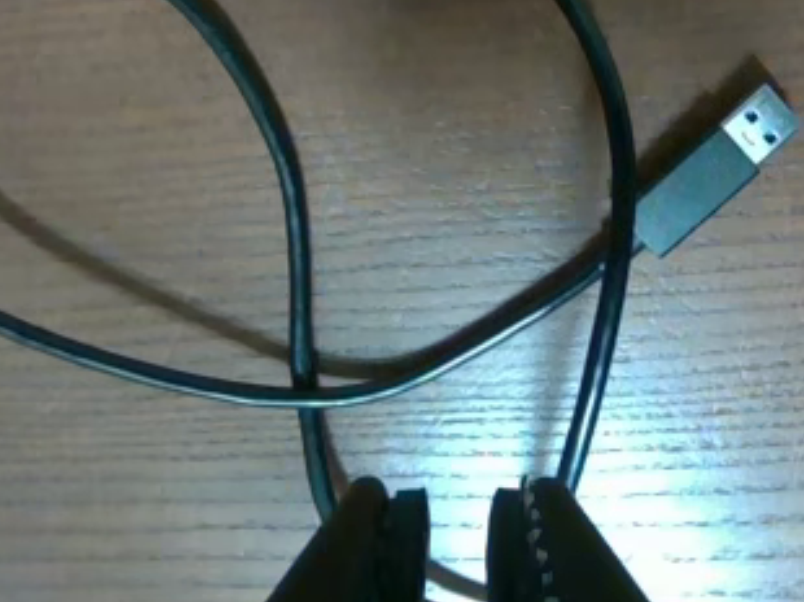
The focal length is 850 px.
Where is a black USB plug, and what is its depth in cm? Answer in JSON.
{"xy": [706, 177], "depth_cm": 17.3}
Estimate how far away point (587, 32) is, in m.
0.173
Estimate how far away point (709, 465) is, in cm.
18.8
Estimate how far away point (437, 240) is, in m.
0.184
